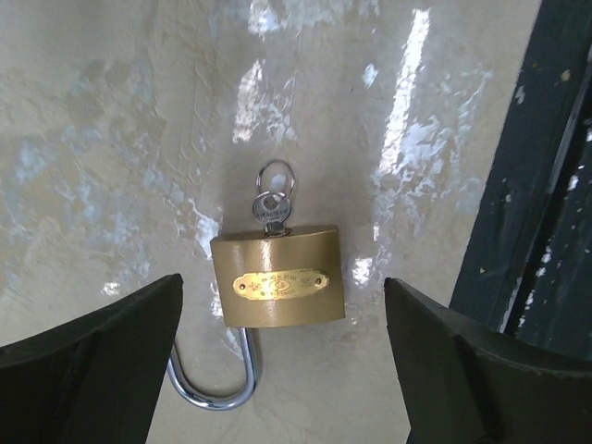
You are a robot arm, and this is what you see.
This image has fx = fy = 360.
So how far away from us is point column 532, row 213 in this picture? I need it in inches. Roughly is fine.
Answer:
~8 in
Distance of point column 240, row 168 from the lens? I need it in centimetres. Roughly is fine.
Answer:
~19 cm
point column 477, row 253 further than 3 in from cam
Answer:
yes
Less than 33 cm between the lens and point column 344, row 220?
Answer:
yes
